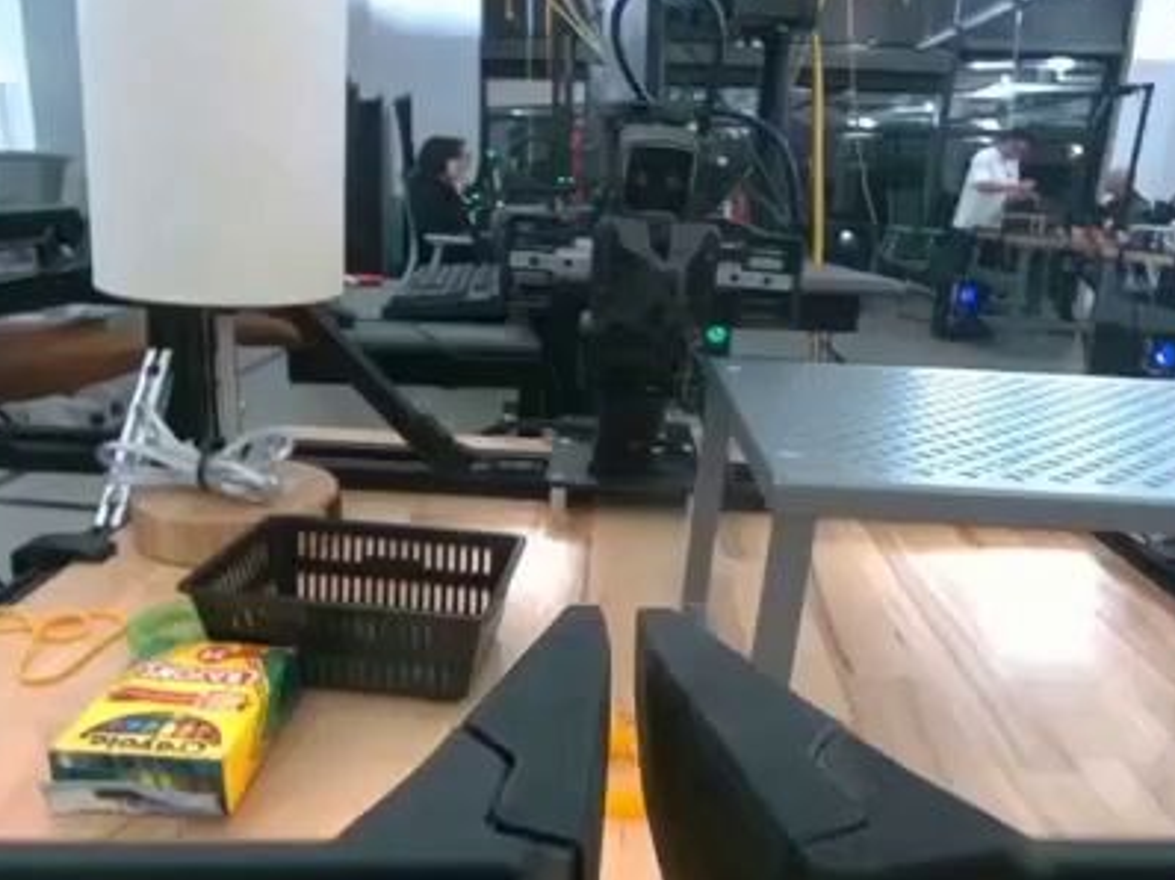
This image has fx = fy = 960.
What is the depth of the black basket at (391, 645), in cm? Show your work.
Real size ≈ 15.4 cm
Opposite edges: (181, 590), (495, 618)
Size in pixels = sqrt((495 - 181)^2 + (618 - 590)^2) = 315 px
Distance from the camera = focal length * real size / size in pixels = 960 * 15.4 / 315 = 46.9 cm
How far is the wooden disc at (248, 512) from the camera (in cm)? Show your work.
Real size ≈ 13.2 cm
Opposite edges: (135, 533), (338, 496)
Size in pixels = sqrt((338 - 135)^2 + (533 - 496)^2) = 206 px
Distance from the camera = focal length * real size / size in pixels = 960 * 13.2 / 206 = 61.5 cm
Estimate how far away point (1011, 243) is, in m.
3.720
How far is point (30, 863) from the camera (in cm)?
3.4
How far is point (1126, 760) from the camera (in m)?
0.439
